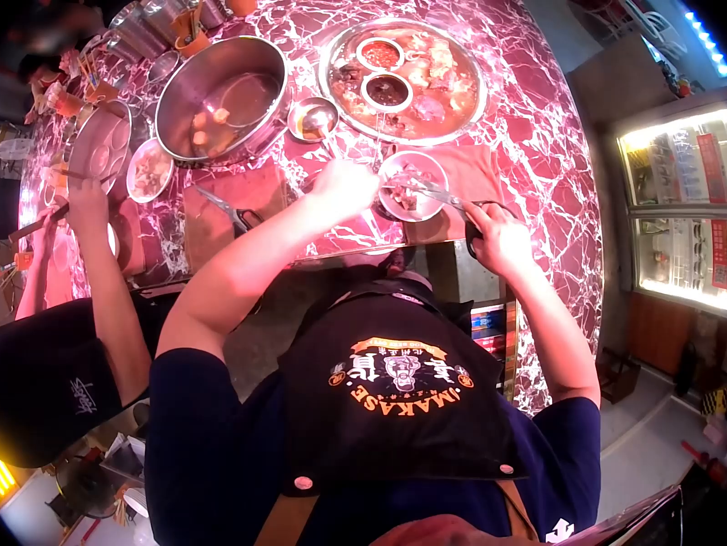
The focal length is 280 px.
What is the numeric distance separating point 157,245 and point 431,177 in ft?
2.38

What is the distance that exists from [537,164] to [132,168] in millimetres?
1114

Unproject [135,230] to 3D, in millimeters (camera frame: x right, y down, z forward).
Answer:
(-653, -126, 596)

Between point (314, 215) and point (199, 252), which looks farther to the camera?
point (199, 252)

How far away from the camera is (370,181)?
37.1 cm

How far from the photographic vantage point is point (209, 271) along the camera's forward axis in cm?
31.1

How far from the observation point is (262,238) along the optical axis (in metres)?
0.33

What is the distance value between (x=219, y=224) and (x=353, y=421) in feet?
1.84

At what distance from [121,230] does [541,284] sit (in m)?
1.02

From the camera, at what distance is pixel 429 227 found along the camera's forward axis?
622mm

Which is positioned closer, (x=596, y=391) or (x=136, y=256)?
(x=596, y=391)

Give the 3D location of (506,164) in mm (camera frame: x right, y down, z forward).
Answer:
(374, -284, 618)

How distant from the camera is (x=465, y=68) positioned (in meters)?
0.59

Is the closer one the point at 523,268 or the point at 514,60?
the point at 523,268

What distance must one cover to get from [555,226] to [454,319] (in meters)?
0.40

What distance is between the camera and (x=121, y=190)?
54.8 centimetres

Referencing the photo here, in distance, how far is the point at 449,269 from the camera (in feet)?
4.74

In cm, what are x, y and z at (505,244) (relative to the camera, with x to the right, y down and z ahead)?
(21.5, -4.4, 38.3)

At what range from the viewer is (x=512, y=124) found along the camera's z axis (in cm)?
60.9

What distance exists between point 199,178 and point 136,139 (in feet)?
0.85

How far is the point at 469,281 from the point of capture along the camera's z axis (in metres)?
1.44
